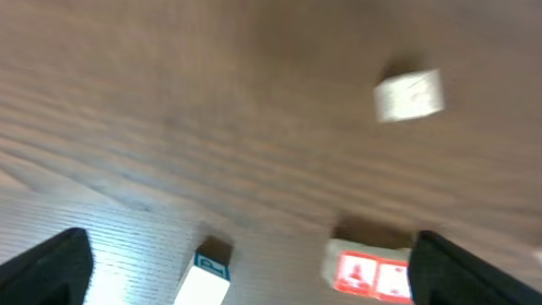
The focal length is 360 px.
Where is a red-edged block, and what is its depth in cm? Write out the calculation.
Location: (372, 276)
Edge pixels: (372, 296), (379, 257)
Size in pixels = sqrt((379 - 372)^2 + (296 - 257)^2) = 40 px
Physical size ≈ 2.9 cm
Distance = focal length * physical size / size in pixels = 360 * 2.9 / 40 = 26.1 cm
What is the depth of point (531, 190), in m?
0.316
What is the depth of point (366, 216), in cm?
29.8
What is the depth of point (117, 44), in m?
0.279
